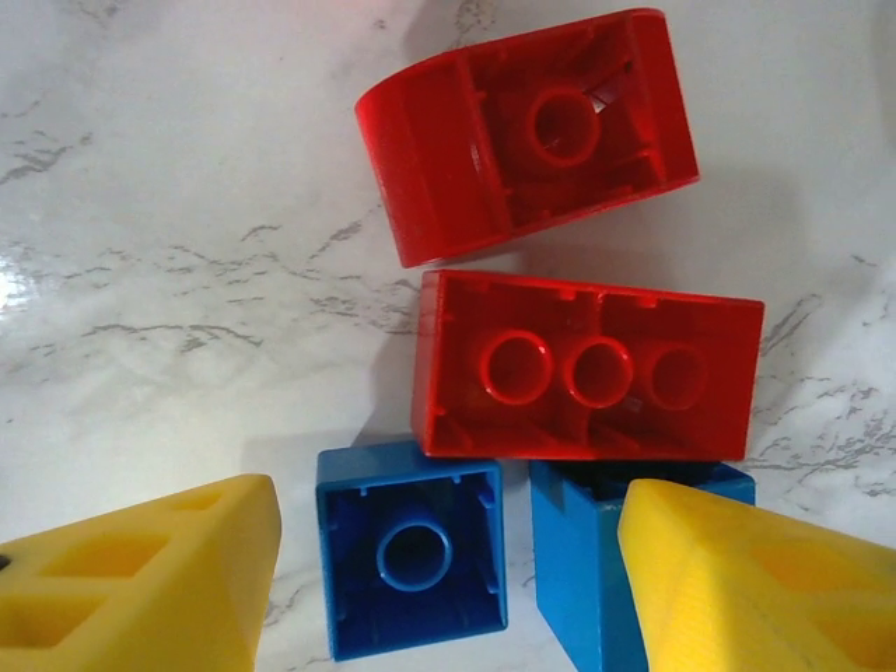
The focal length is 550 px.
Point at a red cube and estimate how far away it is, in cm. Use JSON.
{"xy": [546, 370], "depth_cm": 9.8}
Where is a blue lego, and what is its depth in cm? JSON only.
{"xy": [409, 521], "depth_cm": 9.6}
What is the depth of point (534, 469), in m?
0.118
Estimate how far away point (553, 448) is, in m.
0.098
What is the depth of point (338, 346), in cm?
11.1
